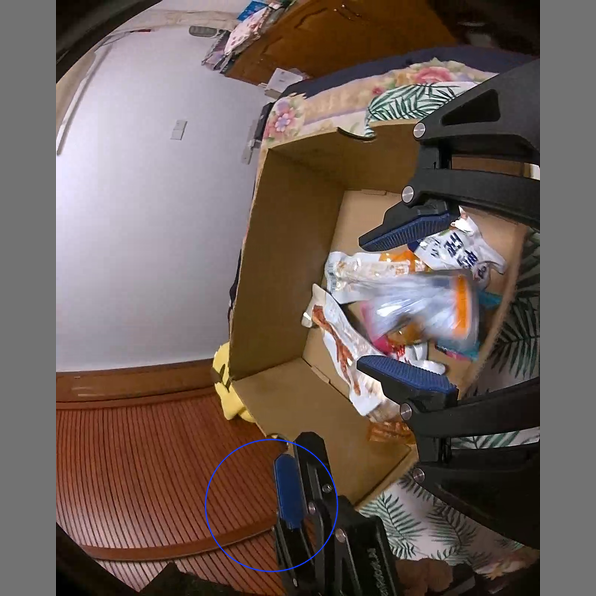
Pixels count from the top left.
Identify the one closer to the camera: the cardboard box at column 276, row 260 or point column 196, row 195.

Going with the cardboard box at column 276, row 260.

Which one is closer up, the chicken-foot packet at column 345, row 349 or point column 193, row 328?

The chicken-foot packet at column 345, row 349 sits closer.

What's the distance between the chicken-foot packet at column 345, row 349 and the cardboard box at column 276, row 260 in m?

roughly 0.13 metres

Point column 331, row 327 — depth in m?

That's 0.28 metres.

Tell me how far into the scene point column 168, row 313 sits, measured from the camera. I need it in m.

That's 1.70 metres.

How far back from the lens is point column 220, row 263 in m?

1.84 metres, roughly.

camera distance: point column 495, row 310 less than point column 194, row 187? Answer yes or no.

Yes.

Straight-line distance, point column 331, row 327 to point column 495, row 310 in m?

Straight line: 0.19 metres.

